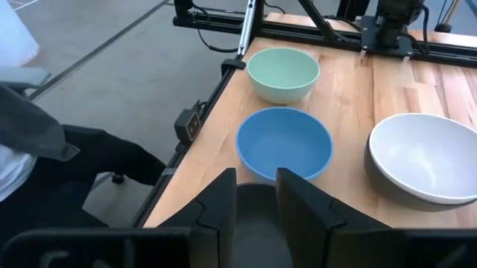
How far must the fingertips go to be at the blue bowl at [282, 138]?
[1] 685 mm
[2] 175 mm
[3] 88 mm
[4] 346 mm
4
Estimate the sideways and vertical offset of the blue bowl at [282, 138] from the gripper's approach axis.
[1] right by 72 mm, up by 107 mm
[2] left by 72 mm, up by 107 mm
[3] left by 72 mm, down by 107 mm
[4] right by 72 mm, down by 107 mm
4
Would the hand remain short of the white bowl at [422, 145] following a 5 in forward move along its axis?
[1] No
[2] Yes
2
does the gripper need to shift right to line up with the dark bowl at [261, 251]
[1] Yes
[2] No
1
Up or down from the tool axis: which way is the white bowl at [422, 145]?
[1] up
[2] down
2
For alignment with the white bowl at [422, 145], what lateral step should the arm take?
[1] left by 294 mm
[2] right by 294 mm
2
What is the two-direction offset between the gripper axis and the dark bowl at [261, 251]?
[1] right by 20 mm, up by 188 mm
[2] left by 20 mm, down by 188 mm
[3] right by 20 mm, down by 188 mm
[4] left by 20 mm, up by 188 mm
3
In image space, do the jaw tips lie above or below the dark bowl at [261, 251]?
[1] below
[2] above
2
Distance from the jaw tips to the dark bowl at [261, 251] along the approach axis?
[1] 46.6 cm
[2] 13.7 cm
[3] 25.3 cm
2
